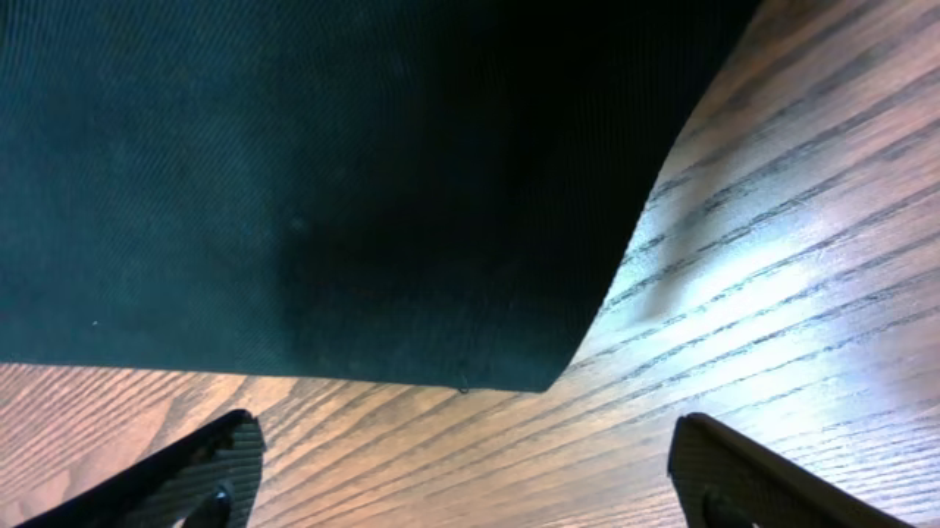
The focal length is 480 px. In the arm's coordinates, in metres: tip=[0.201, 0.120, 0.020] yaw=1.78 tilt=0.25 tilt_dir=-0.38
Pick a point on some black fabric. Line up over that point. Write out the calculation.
Black fabric: pixel (328, 182)
Going straight down, the gripper lands at: (476, 371)
Gap right in the picture ≈ -0.031 m
Gap up in the picture ≈ 0.041 m
Picture right, in the arm's axes = (cos(yaw), sin(yaw)) = (cos(1.78), sin(1.78)) = (-0.208, 0.978)
Picture up, in the arm's axes = (-sin(yaw), cos(yaw)) = (-0.978, -0.208)
Move = gap right × picture right + gap up × picture up = -0.031 × (-0.208, 0.978) + 0.041 × (-0.978, -0.208) = (-0.034, -0.039) m
Target = tip + move = (0.201, 0.120) + (-0.034, -0.039) = (0.167, 0.081) m
Distance to move = √((-0.034)² + (-0.039)²) = 0.052 m
Lined up before moving (within 0.02 m)? 0.052 ≥ 0.02, so no
